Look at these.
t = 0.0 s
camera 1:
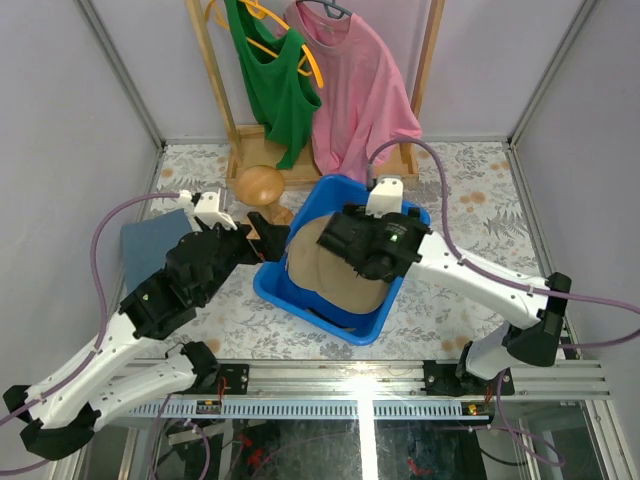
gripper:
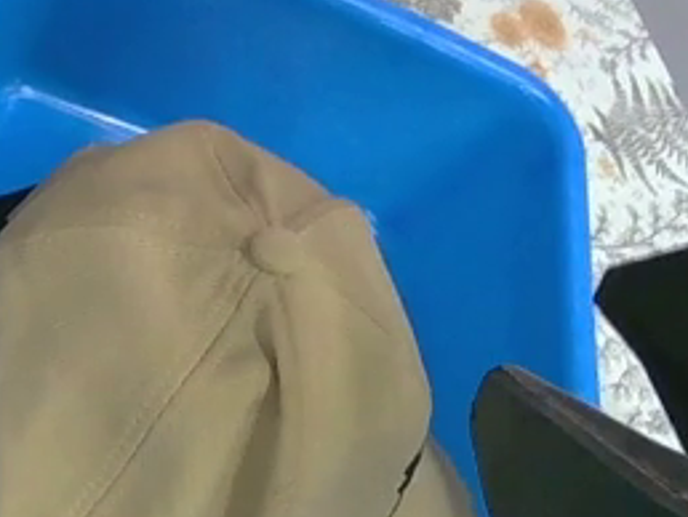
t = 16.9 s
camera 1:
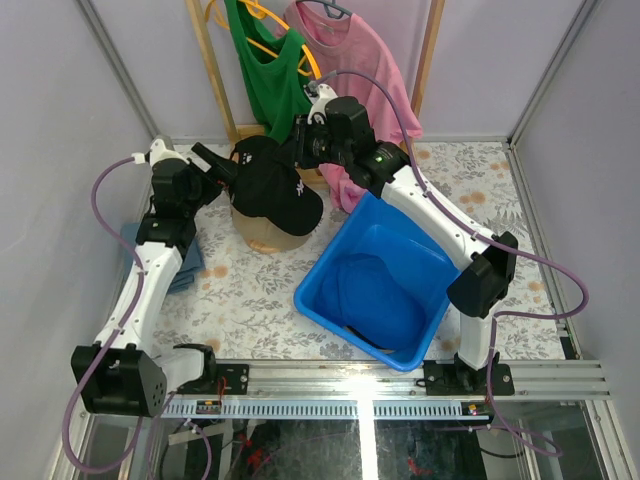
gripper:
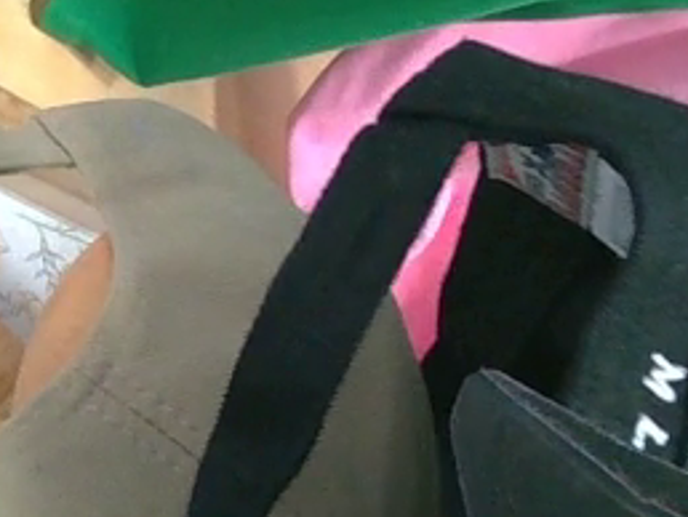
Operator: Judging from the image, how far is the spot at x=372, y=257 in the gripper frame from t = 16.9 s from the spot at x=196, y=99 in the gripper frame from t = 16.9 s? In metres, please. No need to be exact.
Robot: 0.39 metres
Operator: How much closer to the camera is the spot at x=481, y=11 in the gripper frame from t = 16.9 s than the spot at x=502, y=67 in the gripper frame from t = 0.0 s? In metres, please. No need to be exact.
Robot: 0.16 metres
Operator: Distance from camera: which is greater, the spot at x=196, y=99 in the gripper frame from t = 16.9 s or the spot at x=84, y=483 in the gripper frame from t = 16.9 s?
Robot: the spot at x=196, y=99 in the gripper frame from t = 16.9 s
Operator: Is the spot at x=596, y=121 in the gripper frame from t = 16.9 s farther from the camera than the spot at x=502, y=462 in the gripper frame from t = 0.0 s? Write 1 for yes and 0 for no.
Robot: 1
